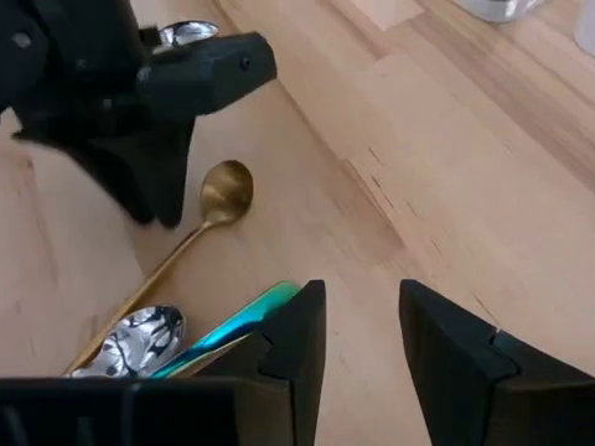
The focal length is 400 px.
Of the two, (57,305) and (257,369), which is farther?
(57,305)

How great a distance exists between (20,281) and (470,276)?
26.3 centimetres

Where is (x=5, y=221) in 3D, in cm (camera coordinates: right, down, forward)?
(-19.1, -0.1, 28.0)

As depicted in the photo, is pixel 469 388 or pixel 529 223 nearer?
pixel 469 388

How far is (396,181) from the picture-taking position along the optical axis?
245 millimetres

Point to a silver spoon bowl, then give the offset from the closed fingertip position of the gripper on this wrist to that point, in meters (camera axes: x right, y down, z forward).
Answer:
(135, 341), offset (-0.100, 0.040, 0.099)

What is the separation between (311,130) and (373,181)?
0.06 meters

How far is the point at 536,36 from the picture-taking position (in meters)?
0.28

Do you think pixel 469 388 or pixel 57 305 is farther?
pixel 57 305

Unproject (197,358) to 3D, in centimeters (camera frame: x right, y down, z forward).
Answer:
(-5.0, 6.8, 20.6)

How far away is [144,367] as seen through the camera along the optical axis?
0.20m

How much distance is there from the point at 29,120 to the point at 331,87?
0.603 ft

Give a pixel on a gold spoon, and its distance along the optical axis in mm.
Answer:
[224,193], 245 mm

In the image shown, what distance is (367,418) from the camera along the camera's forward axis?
18.4 centimetres

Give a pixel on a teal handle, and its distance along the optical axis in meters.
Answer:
[241, 320], 0.209 meters

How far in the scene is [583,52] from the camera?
0.886 ft

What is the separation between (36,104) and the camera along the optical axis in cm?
19.9

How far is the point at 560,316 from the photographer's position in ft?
0.62

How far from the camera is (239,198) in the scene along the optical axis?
0.25 metres

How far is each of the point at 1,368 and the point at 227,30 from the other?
0.934 ft
